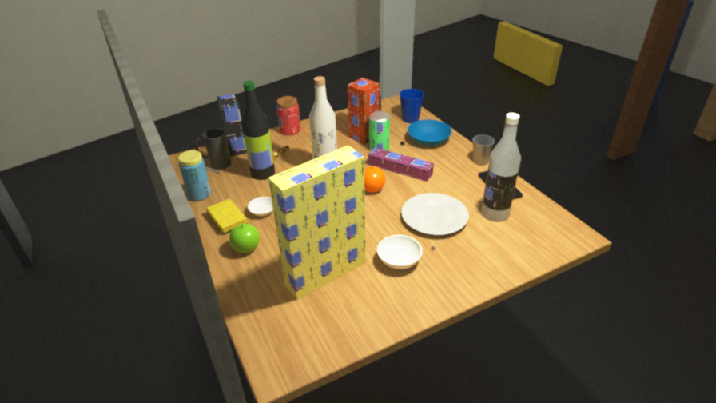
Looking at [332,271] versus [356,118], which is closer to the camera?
[332,271]

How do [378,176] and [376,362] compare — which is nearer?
[378,176]

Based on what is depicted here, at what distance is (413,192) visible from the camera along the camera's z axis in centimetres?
149.5

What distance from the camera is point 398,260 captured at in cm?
126.6

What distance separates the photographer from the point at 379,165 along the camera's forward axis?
1.592 metres

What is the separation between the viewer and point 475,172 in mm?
1570

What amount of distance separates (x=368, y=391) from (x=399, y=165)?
84.7cm

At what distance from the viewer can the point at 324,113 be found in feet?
4.777

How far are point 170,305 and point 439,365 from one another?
3.789 feet

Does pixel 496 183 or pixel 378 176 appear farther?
pixel 378 176

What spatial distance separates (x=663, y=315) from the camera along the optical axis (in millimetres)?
2084

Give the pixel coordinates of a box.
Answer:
[232,124]

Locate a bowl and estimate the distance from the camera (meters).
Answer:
(429, 132), 1.755 meters

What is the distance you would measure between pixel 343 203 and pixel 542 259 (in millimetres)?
531

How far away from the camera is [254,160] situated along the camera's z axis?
152.0cm

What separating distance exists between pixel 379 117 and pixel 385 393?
3.216 feet

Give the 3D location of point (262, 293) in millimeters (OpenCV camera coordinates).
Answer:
(-223, 216, 1192)

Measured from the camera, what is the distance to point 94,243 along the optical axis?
251.2 cm

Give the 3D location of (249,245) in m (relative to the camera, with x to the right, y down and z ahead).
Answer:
(-0.269, 0.108, 1.267)
